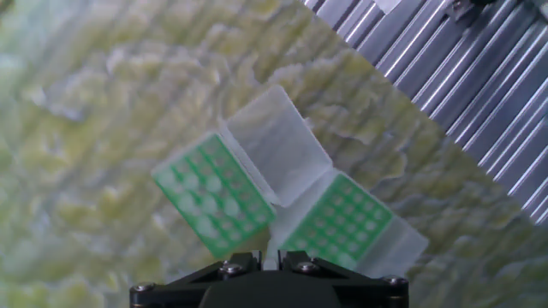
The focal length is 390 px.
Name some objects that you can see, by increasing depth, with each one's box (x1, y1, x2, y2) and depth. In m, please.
green pipette tip box: [152, 133, 275, 258], 0.425 m
green pipette tip box: [281, 174, 393, 270], 0.461 m
corrugated metal panel: [302, 0, 548, 222], 0.605 m

